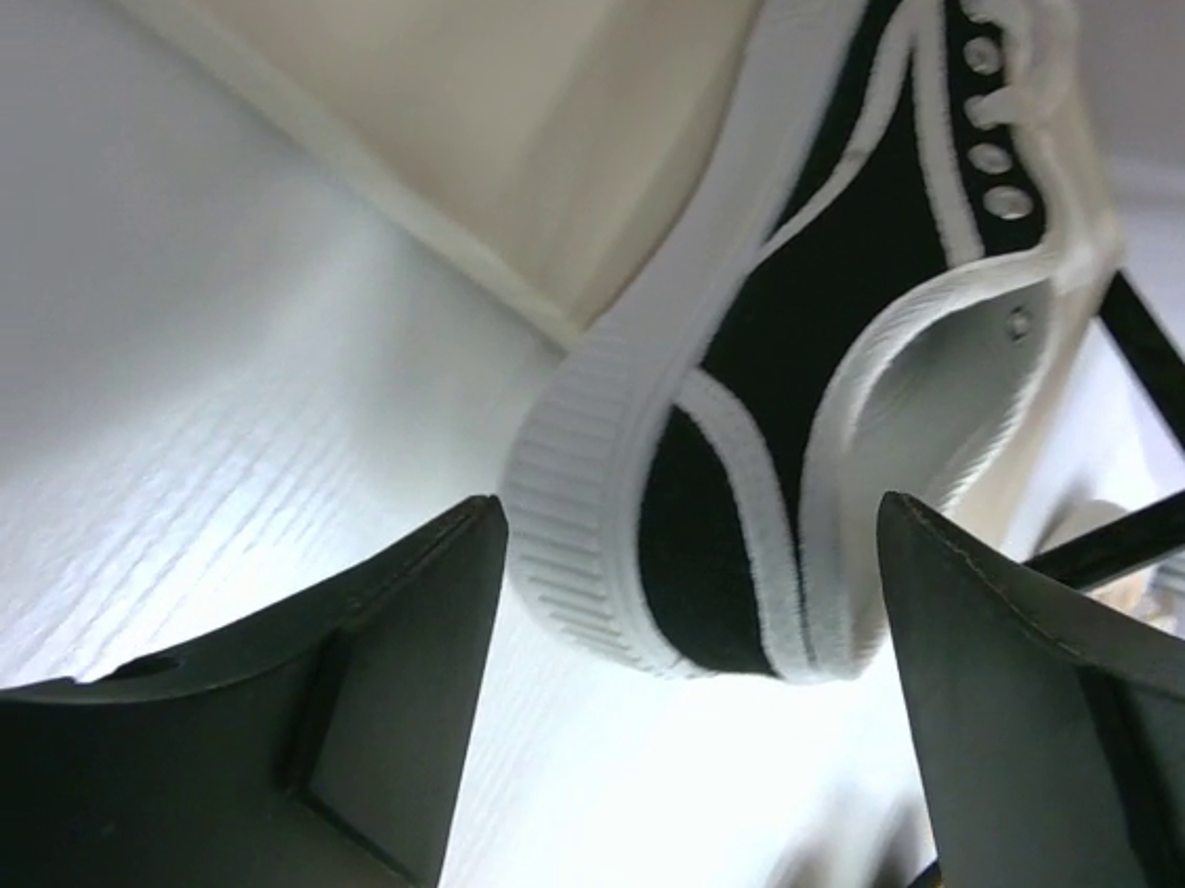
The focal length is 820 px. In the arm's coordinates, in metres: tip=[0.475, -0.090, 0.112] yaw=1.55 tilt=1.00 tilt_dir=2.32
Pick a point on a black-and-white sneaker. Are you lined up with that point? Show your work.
Black-and-white sneaker: pixel (833, 341)
Spot straight below the gripper: (639, 499)
Offset right in the picture ≈ 0.030 m
Offset up in the picture ≈ 0.030 m
Picture right, in the arm's axes = (cos(yaw), sin(yaw)) = (cos(1.55), sin(1.55)) = (0.021, 1.000)
Picture up, in the arm's axes = (-sin(yaw), cos(yaw)) = (-1.000, 0.021)
Move = offset right * picture right + offset up * picture up = 0.030 * (0.021, 1.000) + 0.030 * (-1.000, 0.021) = (-0.029, 0.031) m
Target = tip + move = (0.475, -0.090) + (-0.029, 0.031) = (0.446, -0.059) m
Distance to move = sqrt((-0.029)^2 + 0.031^2) = 0.042 m
Lined up (within 0.02 m)? 0.042 >= 0.02, so no
